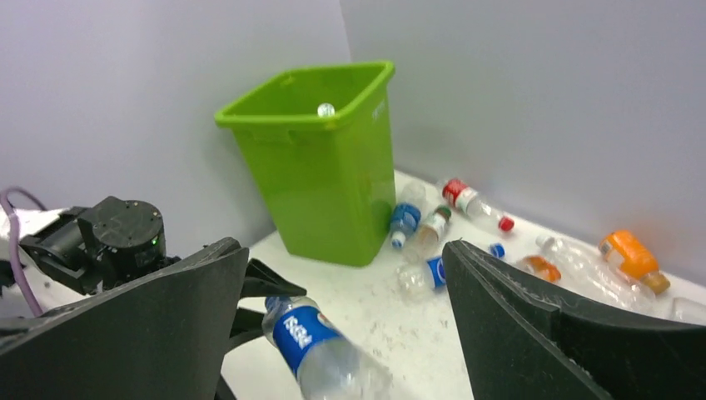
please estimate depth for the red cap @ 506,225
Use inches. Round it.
31 inches
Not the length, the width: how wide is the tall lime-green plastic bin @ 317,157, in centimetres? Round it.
32 centimetres
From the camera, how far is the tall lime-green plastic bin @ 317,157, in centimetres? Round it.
65 centimetres
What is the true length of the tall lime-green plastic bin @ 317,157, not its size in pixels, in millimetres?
449 millimetres
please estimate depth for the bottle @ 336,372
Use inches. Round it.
12 inches
